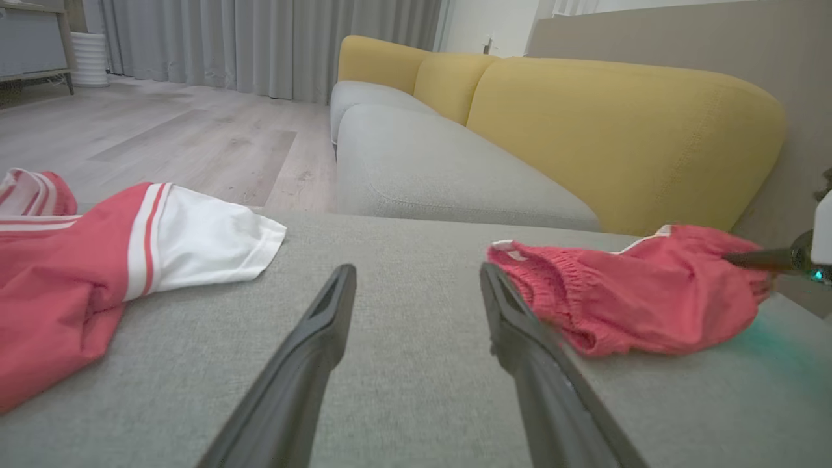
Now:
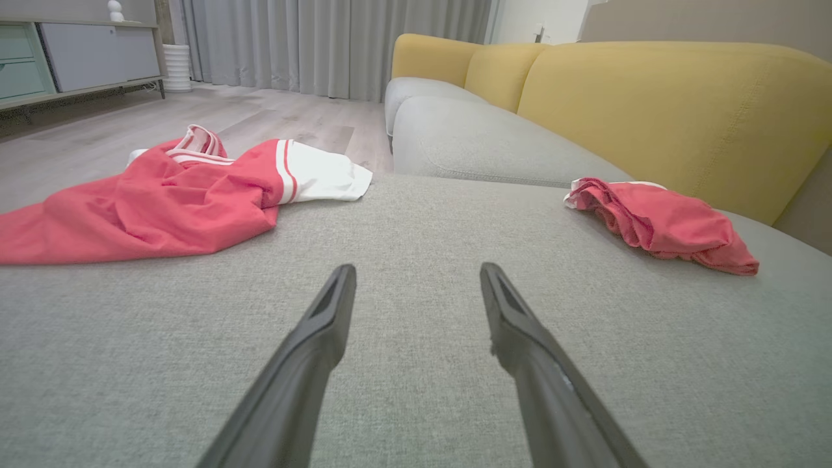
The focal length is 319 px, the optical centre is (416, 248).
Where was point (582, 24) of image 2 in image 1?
[529, 37]
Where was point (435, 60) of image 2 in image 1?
[384, 64]
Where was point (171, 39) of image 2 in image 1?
[83, 26]
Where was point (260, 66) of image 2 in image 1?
[191, 60]
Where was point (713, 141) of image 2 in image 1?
[664, 170]
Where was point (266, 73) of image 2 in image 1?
[198, 68]
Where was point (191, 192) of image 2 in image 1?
out of view
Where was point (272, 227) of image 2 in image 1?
[96, 358]
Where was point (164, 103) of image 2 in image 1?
[72, 99]
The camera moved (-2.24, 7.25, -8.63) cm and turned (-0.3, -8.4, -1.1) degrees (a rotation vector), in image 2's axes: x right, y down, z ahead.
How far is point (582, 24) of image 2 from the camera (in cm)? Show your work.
Match in image 1: (529, 37)
Lens distortion: small
Corrected for the turn = (529, 37) rotated by (0.3, 8.4, 1.1) degrees = (590, 23)
Disparity in x = 590 - 582 = 8 px, too small to triangulate
Estimated depth ≈ 163.1 cm
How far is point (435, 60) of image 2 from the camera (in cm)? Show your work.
Match in image 1: (384, 64)
Lens distortion: small
Corrected for the turn = (384, 64) rotated by (0.3, 8.4, 1.1) degrees = (434, 62)
Disparity in y = 62 - 60 = 2 px, too small to triangulate
Estimated depth ≈ 257.4 cm
